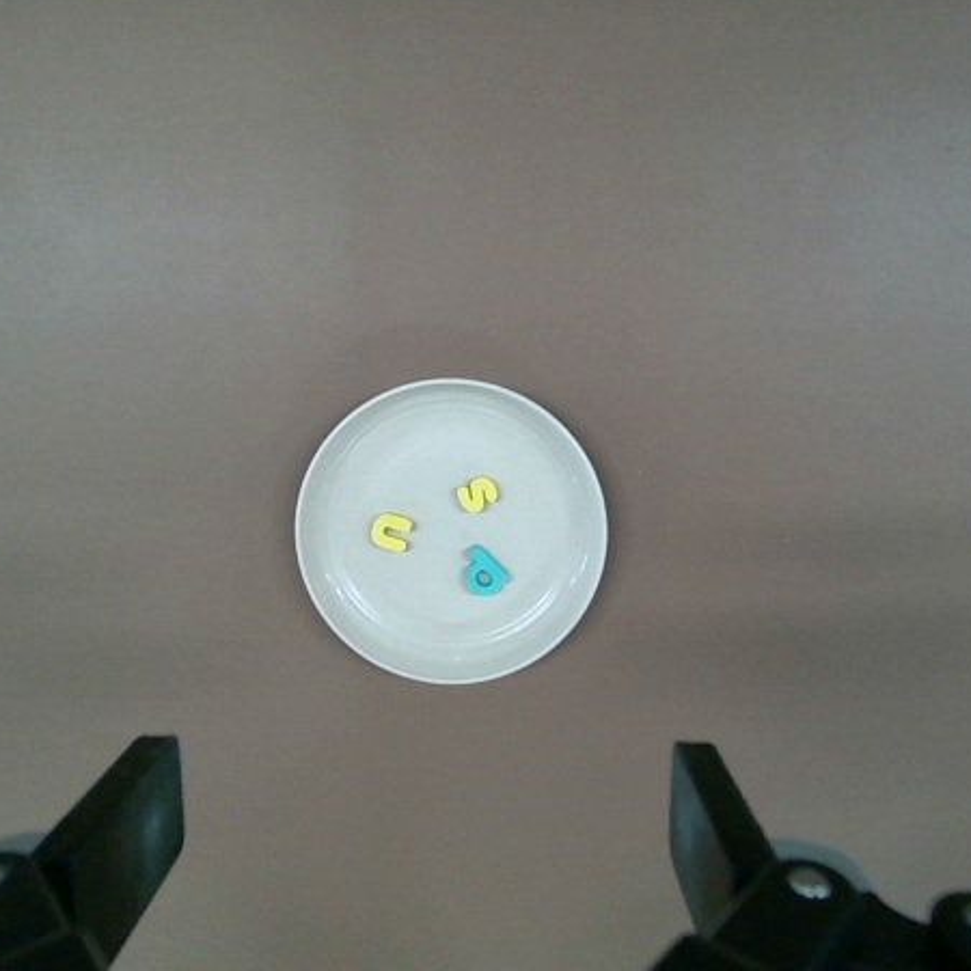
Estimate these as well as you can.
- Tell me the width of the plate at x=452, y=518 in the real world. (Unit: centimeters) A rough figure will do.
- The plate at x=452, y=518: about 20cm.
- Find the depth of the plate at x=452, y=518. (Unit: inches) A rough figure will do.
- Looks like 22in.
